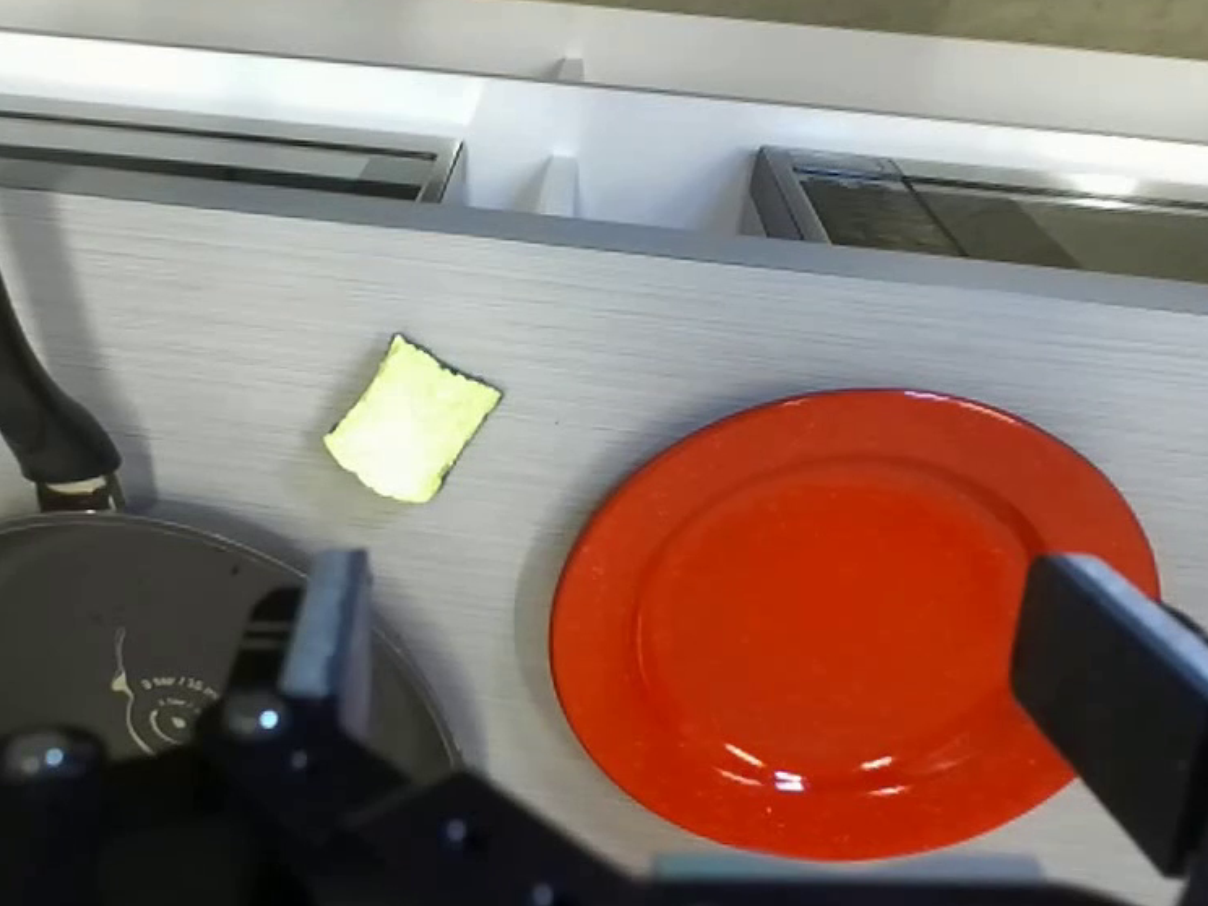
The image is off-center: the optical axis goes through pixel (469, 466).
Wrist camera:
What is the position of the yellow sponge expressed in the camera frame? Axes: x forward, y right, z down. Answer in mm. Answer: (516, -25, -12)
